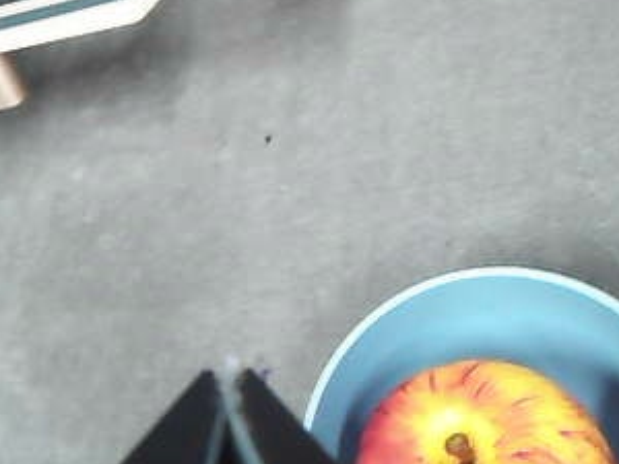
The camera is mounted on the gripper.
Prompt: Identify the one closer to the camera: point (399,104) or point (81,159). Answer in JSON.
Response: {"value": "point (399,104)"}

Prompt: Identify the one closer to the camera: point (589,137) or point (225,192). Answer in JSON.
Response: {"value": "point (589,137)"}

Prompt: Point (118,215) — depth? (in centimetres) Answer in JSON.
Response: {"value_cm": 45}

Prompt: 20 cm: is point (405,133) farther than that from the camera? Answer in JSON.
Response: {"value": true}

